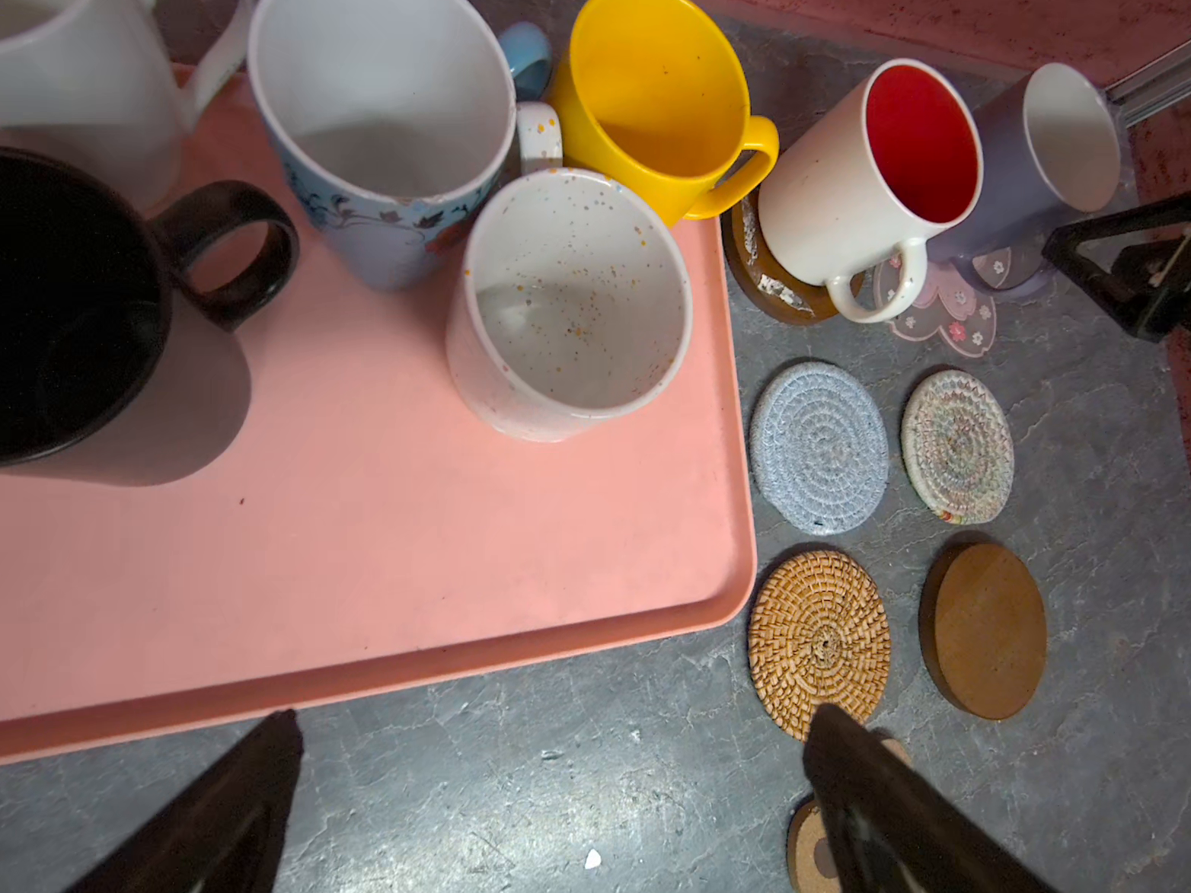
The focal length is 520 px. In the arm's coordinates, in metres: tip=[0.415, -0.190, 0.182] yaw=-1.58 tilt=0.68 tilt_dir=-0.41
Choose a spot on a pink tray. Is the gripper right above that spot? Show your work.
Pink tray: pixel (384, 550)
Going straight down, the gripper lands at: (446, 609)
Gap right in the picture ≈ -0.030 m
Gap up in the picture ≈ 0.028 m
Picture right, in the arm's axes = (cos(yaw), sin(yaw)) = (cos(-1.58), sin(-1.58)) = (-0.009, -1.000)
Picture up, in the arm's axes = (-sin(yaw), cos(yaw)) = (1.000, -0.009)
Move = gap right × picture right + gap up × picture up = -0.030 × (-0.009, -1.000) + 0.028 × (1.000, -0.009) = (0.028, 0.030) m
Target = tip + move = (0.415, -0.190) + (0.028, 0.030) = (0.443, -0.160) m
Length of the move = √(0.028² + 0.030²) = 0.041 m
Lined up (within 0.02 m)? 0.041 ≥ 0.02, so no
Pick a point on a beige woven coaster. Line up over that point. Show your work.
Beige woven coaster: pixel (820, 626)
Going straight down, the gripper lands at: (446, 609)
Gap right in the picture ≈ 0.227 m
Gap up in the picture ≈ -0.021 m
Picture right, in the arm's axes = (cos(yaw), sin(yaw)) = (cos(-1.58), sin(-1.58)) = (-0.009, -1.000)
Picture up, in the arm's axes = (-sin(yaw), cos(yaw)) = (1.000, -0.009)
Move = gap right × picture right + gap up × picture up = 0.227 × (-0.009, -1.000) + (-0.021) × (1.000, -0.009) = (-0.023, -0.227) m
Target = tip + move = (0.415, -0.190) + (-0.023, -0.227) = (0.392, -0.417) m
Length of the move = √((-0.023)² + (-0.227)²) = 0.228 m
Lined up to begin with (within 0.02 m)? 0.228 ≥ 0.02, so no
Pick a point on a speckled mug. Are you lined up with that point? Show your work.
Speckled mug: pixel (571, 305)
Going straight down, the gripper lands at: (446, 609)
Gap right in the picture ≈ 0.061 m
Gap up in the picture ≈ 0.147 m
Picture right, in the arm's axes = (cos(yaw), sin(yaw)) = (cos(-1.58), sin(-1.58)) = (-0.009, -1.000)
Picture up, in the arm's axes = (-sin(yaw), cos(yaw)) = (1.000, -0.009)
Move = gap right × picture right + gap up × picture up = 0.061 × (-0.009, -1.000) + 0.147 × (1.000, -0.009) = (0.146, -0.062) m
Target = tip + move = (0.415, -0.190) + (0.146, -0.062) = (0.561, -0.252) m
Length of the move = √(0.146² + (-0.062)²) = 0.159 m
Lined up (within 0.02 m)? 0.159 ≥ 0.02, so no
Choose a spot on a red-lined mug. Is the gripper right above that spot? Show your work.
Red-lined mug: pixel (871, 185)
Going straight down, the gripper lands at: (446, 609)
Gap right in the picture ≈ 0.191 m
Gap up in the picture ≈ 0.191 m
Picture right, in the arm's axes = (cos(yaw), sin(yaw)) = (cos(-1.58), sin(-1.58)) = (-0.009, -1.000)
Picture up, in the arm's axes = (-sin(yaw), cos(yaw)) = (1.000, -0.009)
Move = gap right × picture right + gap up × picture up = 0.191 × (-0.009, -1.000) + 0.191 × (1.000, -0.009) = (0.189, -0.193) m
Target = tip + move = (0.415, -0.190) + (0.189, -0.193) = (0.604, -0.383) m
Length of the move = √(0.189² + (-0.193)²) = 0.270 m
Lined up (within 0.02 m)? 0.270 ≥ 0.02, so no
